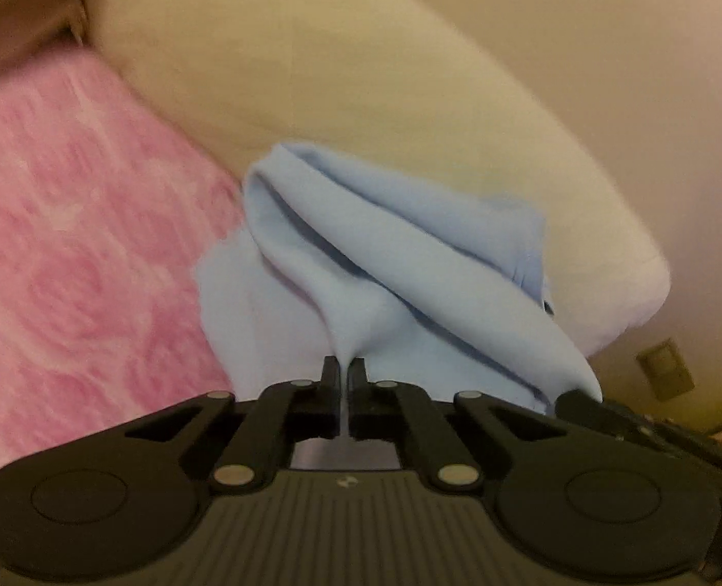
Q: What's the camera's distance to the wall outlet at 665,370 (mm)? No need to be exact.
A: 601 mm
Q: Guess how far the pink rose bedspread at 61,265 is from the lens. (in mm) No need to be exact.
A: 285 mm
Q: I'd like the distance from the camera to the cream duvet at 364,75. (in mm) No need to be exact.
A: 342 mm
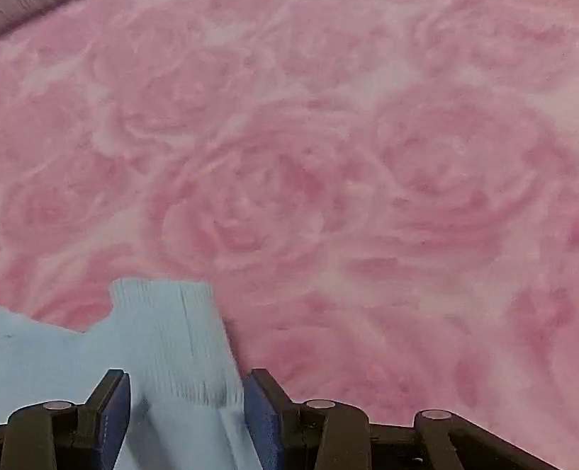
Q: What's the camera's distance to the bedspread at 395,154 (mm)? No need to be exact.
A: 251 mm
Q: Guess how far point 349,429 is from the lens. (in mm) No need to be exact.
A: 87 mm
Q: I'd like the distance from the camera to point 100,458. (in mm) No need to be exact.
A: 83 mm
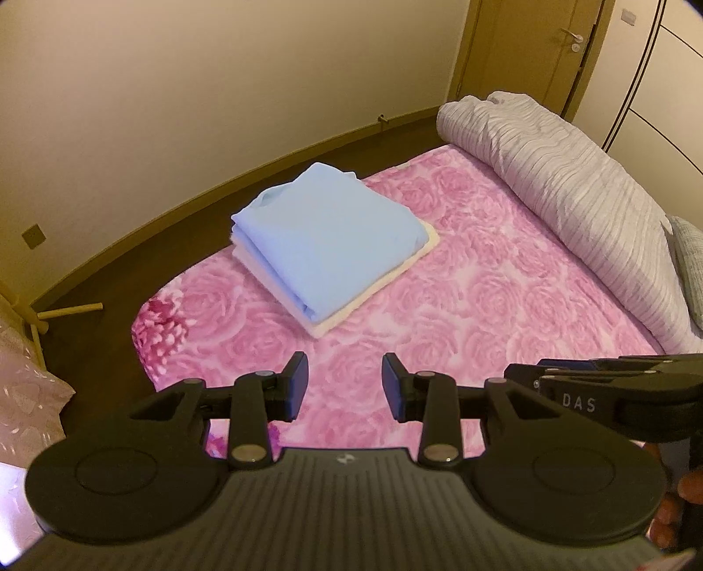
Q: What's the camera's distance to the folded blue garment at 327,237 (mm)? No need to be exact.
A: 495 mm
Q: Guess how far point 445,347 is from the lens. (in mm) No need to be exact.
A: 490 mm
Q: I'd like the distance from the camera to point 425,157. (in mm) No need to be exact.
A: 794 mm
